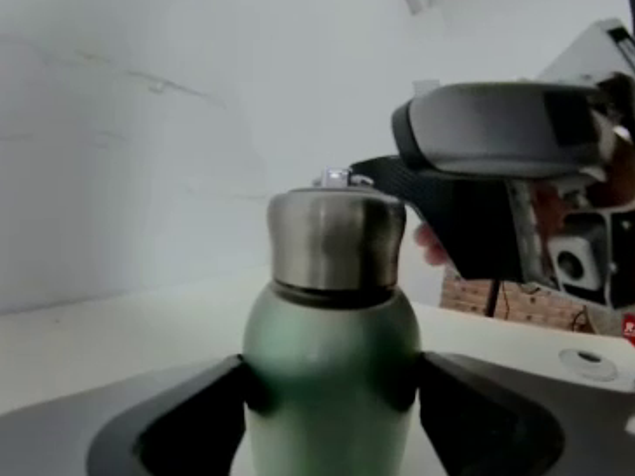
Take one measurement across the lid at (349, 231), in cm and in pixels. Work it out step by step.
Real span ≈ 4.7 cm
Edges: (271, 231), (402, 231)
Span in the image = 402 − 271 = 131 px
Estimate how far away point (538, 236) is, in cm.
12.7
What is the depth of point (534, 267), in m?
0.13
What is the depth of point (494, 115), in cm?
6.2
